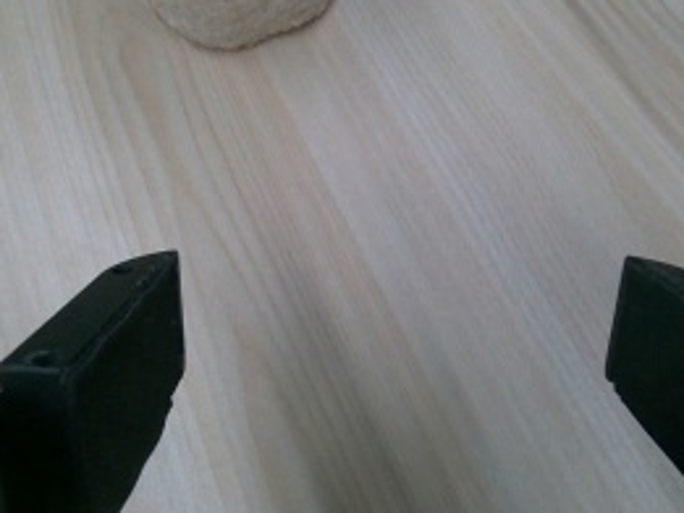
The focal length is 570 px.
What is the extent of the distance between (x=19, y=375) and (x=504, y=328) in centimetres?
12.0

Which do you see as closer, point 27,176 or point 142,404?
point 142,404

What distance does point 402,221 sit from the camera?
16.1cm

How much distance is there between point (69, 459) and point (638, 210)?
6.13 inches

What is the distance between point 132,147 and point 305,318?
0.07 m

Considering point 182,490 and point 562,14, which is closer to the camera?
point 182,490

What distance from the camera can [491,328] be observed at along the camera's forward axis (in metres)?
0.15

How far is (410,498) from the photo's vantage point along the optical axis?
140 mm

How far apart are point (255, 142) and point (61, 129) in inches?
2.34

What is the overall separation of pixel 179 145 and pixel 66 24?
0.199ft

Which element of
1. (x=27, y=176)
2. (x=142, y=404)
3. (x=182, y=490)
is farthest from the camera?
(x=27, y=176)

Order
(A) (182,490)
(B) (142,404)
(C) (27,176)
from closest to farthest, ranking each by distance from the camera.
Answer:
(B) (142,404) → (A) (182,490) → (C) (27,176)

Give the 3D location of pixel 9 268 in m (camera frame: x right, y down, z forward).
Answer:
(-0.093, 0.003, 0.157)

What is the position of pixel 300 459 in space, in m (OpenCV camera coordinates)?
(-0.010, 0.050, 0.143)

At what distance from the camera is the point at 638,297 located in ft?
0.29

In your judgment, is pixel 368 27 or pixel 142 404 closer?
pixel 142 404

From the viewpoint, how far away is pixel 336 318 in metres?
0.15

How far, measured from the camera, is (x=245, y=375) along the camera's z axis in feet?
0.49

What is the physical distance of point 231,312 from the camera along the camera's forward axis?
154 mm

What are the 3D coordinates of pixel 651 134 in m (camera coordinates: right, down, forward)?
(0.093, -0.037, 0.170)

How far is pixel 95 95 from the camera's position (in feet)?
0.57

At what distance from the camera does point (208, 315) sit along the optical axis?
15.3 centimetres

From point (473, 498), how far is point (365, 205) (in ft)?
0.27
